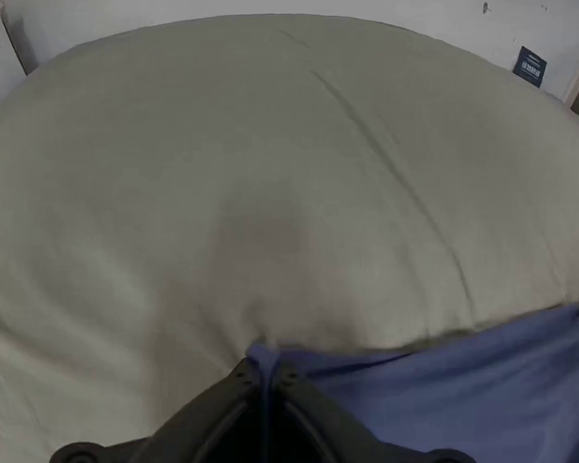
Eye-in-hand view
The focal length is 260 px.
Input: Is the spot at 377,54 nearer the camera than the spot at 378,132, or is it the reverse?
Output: spot at 378,132
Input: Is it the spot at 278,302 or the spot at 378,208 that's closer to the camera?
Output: spot at 278,302
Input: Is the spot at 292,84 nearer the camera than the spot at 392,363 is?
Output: Nope.
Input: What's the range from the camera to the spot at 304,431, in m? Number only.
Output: 0.062
